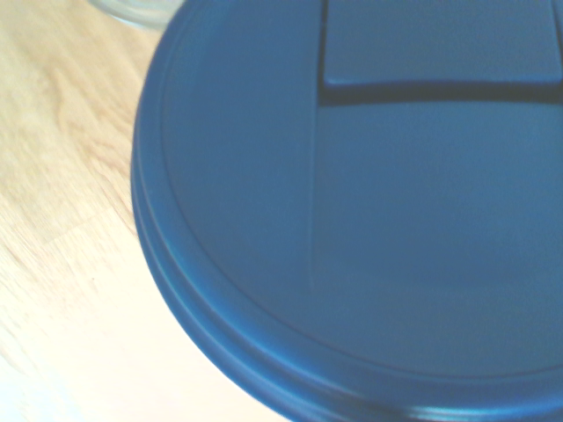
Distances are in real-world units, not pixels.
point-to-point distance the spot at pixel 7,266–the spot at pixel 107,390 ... 127 millimetres
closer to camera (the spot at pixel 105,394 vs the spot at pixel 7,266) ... the spot at pixel 7,266
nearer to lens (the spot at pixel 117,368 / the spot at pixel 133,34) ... the spot at pixel 133,34
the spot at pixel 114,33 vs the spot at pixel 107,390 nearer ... the spot at pixel 114,33
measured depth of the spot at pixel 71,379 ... 406 millimetres
